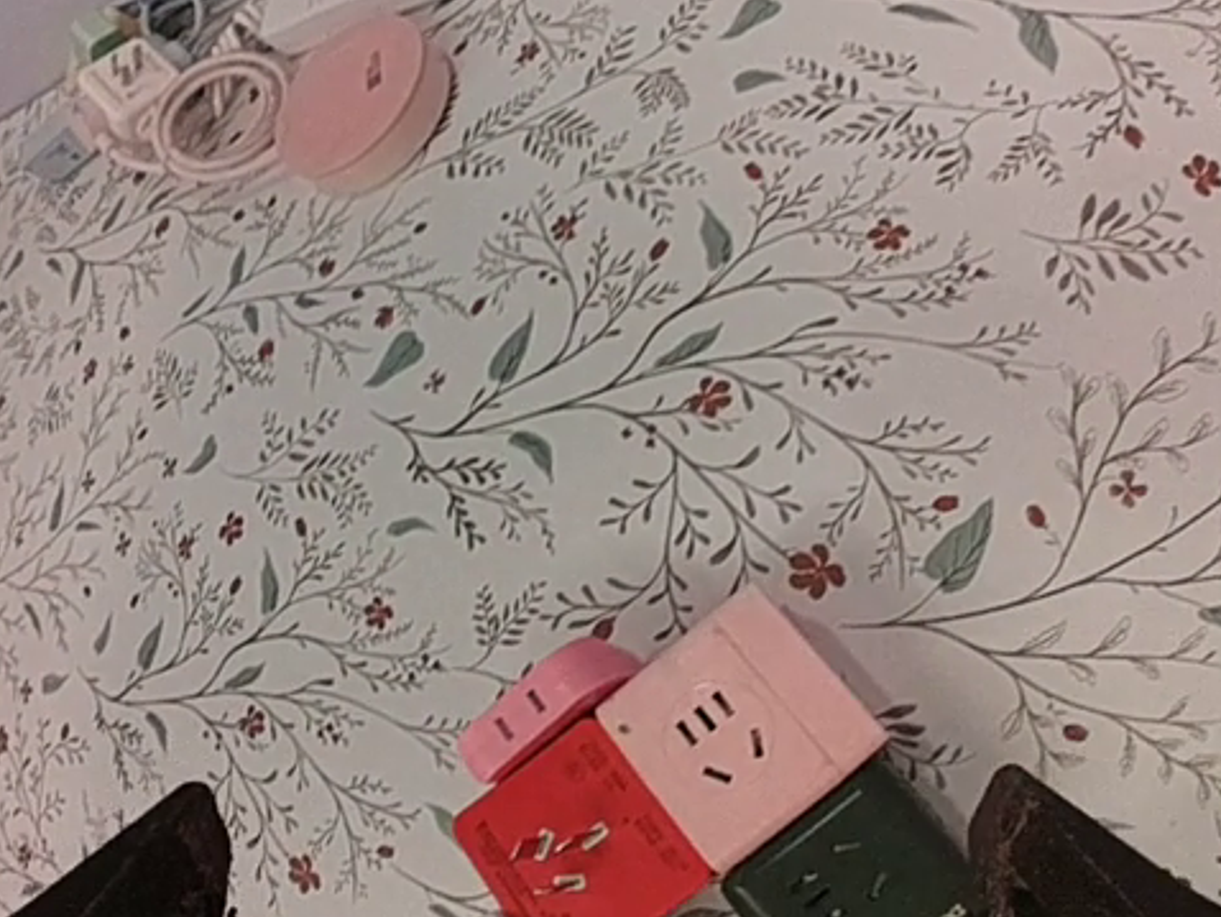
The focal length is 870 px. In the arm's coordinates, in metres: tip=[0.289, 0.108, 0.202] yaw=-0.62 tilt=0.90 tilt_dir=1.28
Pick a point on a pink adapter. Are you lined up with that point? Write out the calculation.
Pink adapter: at (734, 724)
Where the gripper would land if lowered straight down: (792, 776)
Error right in the picture ≈ -0.015 m
Error up in the picture ≈ 0.015 m
Picture right, in the arm's axes = (cos(yaw), sin(yaw)) = (cos(-0.62), sin(-0.62)) = (0.814, -0.581)
Picture up, in the arm's axes = (-sin(yaw), cos(yaw)) = (0.581, 0.814)
Move = error right · picture right + error up · picture up = -0.015 · (0.814, -0.581) + 0.015 · (0.581, 0.814) = (-0.003, 0.021) m
Goal = tip + move = (0.289, 0.108) + (-0.003, 0.021) = (0.286, 0.129) m
Length of the move = √((-0.003)² + 0.021²) = 0.021 m
Lined up (within 0.02 m)? 0.021 ≥ 0.02, so no
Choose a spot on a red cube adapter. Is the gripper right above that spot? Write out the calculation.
Red cube adapter: at (581, 859)
Where the gripper would land if lowered straight down: (792, 776)
Error right in the picture ≈ -0.061 m
Error up in the picture ≈ -0.024 m
Picture right, in the arm's axes = (cos(yaw), sin(yaw)) = (cos(-0.62), sin(-0.62)) = (0.814, -0.581)
Picture up, in the arm's axes = (-sin(yaw), cos(yaw)) = (0.581, 0.814)
Move = error right · picture right + error up · picture up = -0.061 · (0.814, -0.581) + (-0.024) · (0.581, 0.814) = (-0.064, 0.016) m
Goal = tip + move = (0.289, 0.108) + (-0.064, 0.016) = (0.225, 0.124) m
Length of the move = √((-0.064)² + 0.016²) = 0.066 m
Lined up (within 0.02 m)? 0.066 ≥ 0.02, so no
